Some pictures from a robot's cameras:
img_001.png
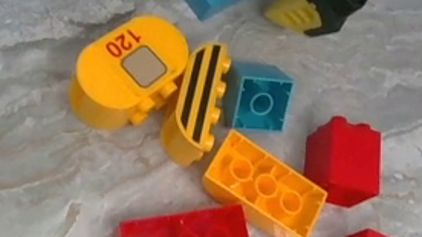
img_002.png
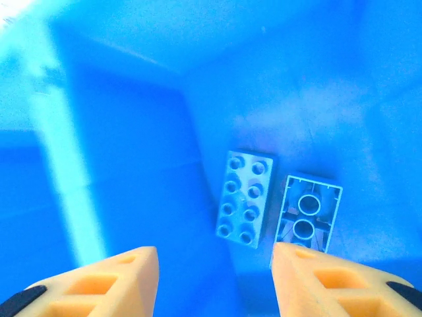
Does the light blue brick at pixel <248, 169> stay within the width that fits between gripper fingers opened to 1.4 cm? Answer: No
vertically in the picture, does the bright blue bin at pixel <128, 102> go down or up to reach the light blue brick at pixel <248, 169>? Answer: Down
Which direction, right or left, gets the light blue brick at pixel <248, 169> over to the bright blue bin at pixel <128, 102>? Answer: Left
